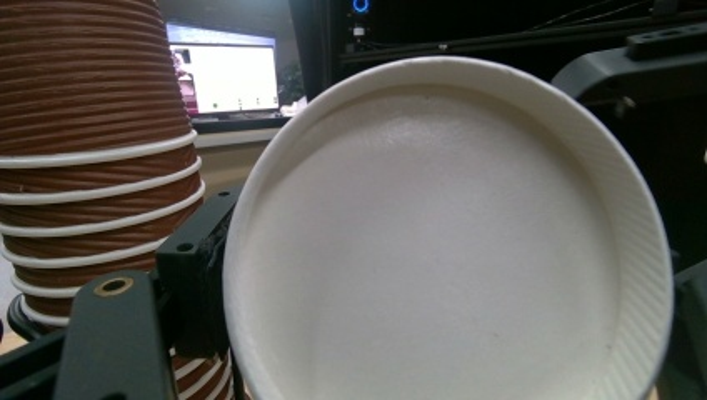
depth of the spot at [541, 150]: 8.4 centimeters.
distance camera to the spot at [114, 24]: 14.0 centimeters.
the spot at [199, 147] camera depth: 154.7 centimeters.
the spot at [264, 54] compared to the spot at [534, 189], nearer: The spot at [534, 189].
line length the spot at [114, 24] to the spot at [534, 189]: 16.0 centimeters.
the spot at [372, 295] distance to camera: 8.1 centimeters.
